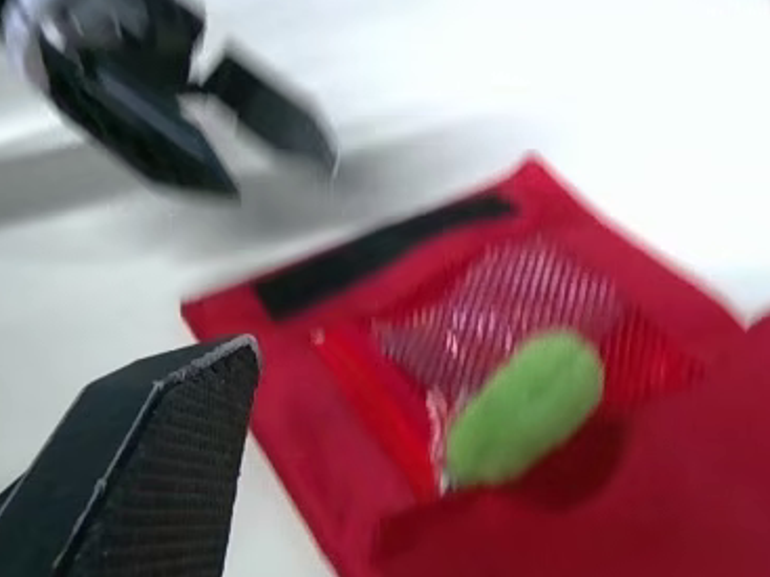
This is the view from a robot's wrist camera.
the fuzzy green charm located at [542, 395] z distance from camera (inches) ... 8.6
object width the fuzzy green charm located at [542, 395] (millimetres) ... 26
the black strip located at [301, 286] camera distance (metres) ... 0.336
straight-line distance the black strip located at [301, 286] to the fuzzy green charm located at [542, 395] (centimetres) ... 14.9
